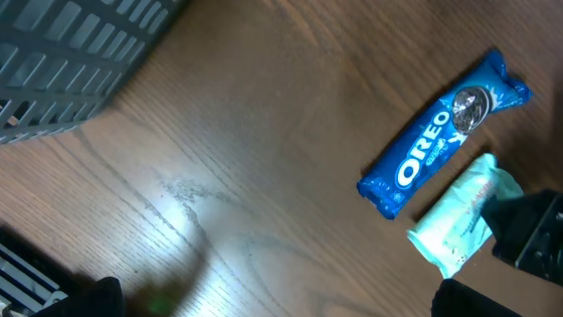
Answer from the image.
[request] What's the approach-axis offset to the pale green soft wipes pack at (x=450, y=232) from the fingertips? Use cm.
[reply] About 21.8 cm.
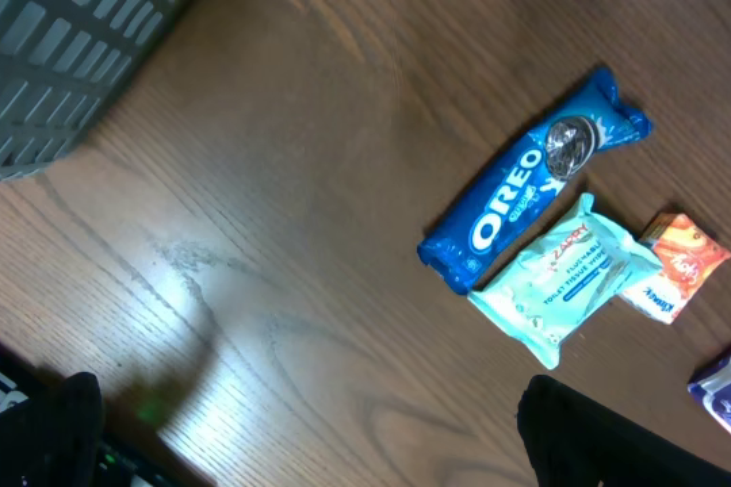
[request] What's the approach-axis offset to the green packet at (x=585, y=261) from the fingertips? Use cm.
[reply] About 21.4 cm.
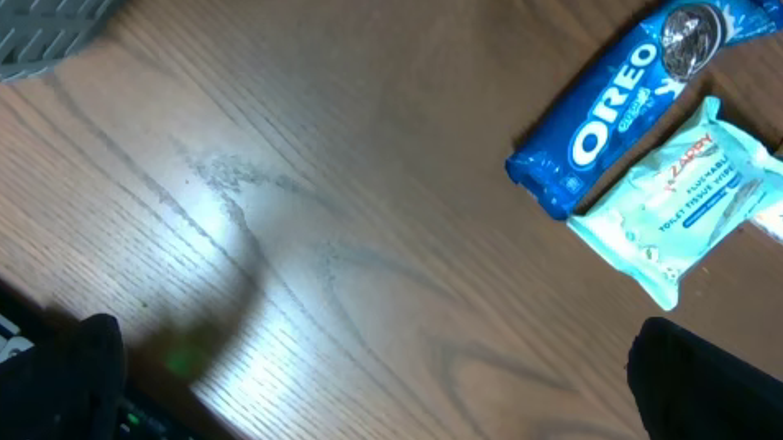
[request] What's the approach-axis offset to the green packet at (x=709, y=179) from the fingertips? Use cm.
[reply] About 21.4 cm.
